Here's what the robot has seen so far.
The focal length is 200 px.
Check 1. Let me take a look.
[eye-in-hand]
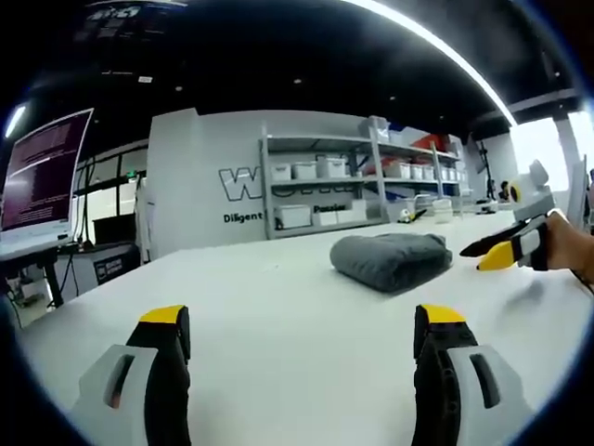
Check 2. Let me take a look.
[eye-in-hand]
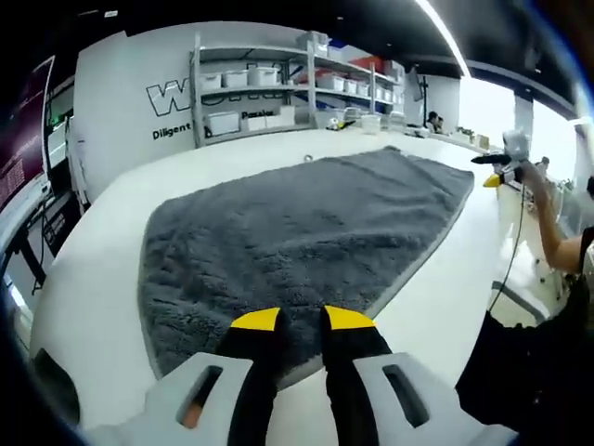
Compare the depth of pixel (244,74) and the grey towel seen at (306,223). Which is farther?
Pixel (244,74).
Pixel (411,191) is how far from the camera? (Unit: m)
0.29 m.
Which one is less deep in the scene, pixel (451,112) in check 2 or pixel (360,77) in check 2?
Pixel (360,77) in check 2.
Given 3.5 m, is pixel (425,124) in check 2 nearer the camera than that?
Yep.
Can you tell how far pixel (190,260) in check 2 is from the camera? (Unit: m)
0.16 m.
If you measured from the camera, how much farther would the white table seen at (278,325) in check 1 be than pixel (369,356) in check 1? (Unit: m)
0.07 m.
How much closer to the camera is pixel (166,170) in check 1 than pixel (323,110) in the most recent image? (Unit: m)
1.07 m.
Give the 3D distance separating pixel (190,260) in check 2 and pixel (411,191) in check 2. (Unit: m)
0.32 m.
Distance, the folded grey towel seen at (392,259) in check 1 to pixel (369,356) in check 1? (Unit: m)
0.14 m.
